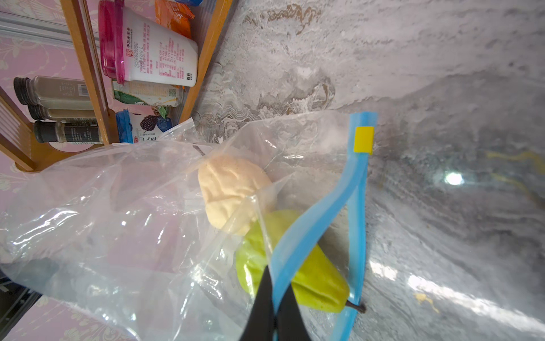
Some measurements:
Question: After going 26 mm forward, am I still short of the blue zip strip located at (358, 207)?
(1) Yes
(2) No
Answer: (1)

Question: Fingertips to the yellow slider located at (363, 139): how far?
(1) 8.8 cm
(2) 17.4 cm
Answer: (1)

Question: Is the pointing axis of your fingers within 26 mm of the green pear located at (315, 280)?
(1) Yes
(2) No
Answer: (2)

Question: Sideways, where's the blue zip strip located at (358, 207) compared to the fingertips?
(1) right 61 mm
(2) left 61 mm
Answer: (1)

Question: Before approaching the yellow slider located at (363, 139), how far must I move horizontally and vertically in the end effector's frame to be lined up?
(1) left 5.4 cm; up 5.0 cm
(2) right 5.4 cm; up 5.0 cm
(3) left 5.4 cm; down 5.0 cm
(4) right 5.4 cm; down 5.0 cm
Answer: (2)

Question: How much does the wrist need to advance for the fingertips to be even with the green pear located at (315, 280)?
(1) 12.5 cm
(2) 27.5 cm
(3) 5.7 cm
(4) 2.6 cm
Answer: (4)

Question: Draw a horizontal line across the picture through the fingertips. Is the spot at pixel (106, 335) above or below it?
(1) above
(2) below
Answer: (2)

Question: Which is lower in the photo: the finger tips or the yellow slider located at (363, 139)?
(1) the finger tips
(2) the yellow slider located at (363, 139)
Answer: (1)

